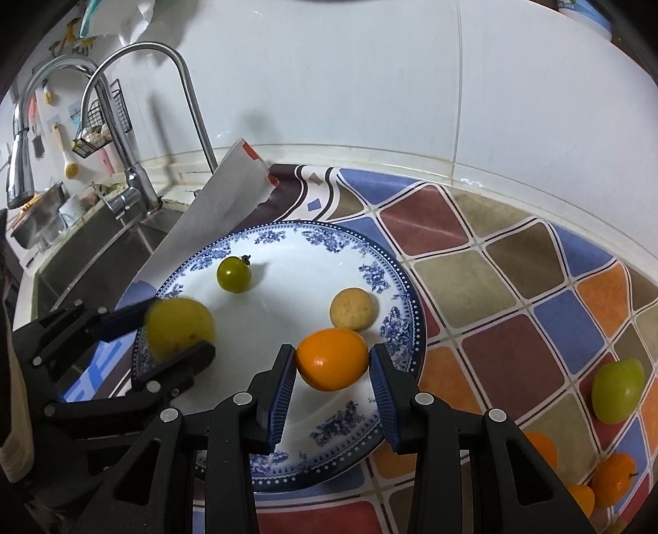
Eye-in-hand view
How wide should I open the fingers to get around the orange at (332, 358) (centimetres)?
3.4cm
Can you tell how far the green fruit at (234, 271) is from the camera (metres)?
0.183m
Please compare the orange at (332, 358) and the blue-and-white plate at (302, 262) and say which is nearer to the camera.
the orange
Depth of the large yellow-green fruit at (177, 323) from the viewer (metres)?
0.131m
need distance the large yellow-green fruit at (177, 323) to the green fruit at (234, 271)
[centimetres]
6.5cm
